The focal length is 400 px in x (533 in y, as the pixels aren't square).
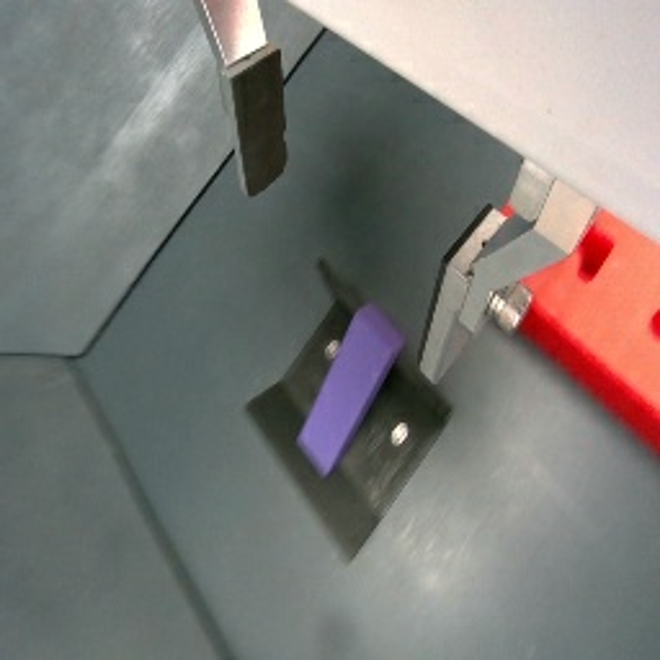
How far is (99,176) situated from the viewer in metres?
0.38

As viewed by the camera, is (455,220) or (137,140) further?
(137,140)

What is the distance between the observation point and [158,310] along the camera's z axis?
0.40 metres

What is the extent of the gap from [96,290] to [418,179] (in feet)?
1.06

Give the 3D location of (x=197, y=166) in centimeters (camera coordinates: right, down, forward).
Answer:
(-12.5, -12.3, 40.1)

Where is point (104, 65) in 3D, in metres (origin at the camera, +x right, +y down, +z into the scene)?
(-0.198, -0.180, 0.361)

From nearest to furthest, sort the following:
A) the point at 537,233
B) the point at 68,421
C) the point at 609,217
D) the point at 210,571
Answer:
the point at 537,233, the point at 609,217, the point at 210,571, the point at 68,421

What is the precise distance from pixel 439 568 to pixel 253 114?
272 mm

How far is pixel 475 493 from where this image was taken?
304 millimetres

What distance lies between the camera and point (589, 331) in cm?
26.0

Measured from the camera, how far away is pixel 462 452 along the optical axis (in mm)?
311

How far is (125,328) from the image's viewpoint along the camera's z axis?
40.8 centimetres

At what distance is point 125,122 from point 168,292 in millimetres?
125

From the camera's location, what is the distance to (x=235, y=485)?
35.0 centimetres

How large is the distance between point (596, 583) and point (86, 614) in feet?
1.22

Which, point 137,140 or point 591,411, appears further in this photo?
point 137,140

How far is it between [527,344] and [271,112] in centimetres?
25.4

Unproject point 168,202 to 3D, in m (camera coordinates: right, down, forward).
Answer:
(-0.153, -0.095, 0.400)

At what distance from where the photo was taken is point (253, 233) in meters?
0.39

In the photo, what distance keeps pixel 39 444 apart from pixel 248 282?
217 millimetres

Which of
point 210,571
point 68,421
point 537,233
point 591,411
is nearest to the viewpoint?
point 537,233

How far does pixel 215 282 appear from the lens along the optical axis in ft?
1.29

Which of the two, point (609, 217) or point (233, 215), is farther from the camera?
point (233, 215)
